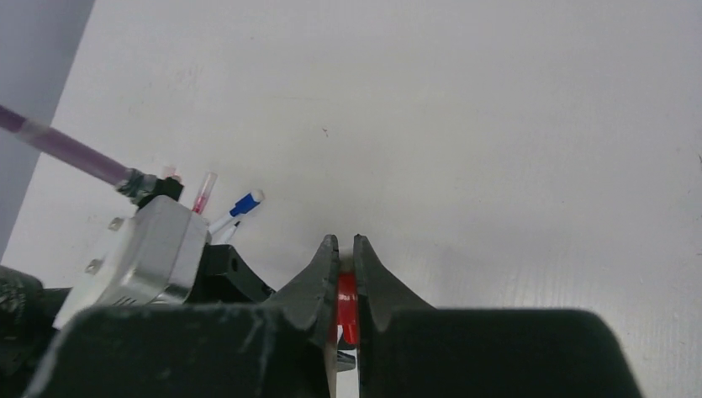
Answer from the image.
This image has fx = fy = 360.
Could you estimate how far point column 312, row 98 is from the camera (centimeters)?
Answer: Roughly 41 cm.
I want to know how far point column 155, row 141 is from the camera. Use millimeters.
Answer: About 479 mm.
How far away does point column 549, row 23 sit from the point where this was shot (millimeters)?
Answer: Estimated at 332 mm.
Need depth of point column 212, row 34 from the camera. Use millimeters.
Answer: 486 mm.
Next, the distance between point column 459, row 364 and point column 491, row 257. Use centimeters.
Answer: The distance is about 30 cm.
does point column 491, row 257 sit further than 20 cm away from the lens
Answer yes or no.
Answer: Yes.
